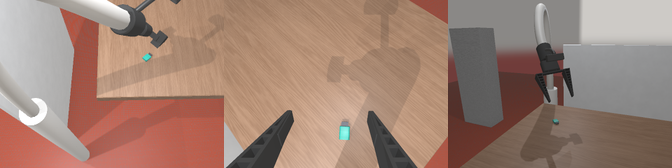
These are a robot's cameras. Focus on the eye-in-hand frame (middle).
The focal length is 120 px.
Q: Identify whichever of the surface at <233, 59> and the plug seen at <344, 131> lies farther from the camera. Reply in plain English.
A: It would be the surface at <233, 59>.
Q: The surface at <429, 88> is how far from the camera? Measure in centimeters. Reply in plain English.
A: It's roughly 24.2 centimeters from the lens.
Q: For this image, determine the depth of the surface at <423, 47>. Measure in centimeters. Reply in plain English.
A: Its depth is about 26.5 centimeters.
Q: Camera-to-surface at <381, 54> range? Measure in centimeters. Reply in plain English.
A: Roughly 27.2 centimeters.
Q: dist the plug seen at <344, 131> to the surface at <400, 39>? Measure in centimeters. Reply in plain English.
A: My estimate is 24.8 centimeters.
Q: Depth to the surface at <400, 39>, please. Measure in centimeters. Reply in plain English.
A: Approximately 27.6 centimeters.
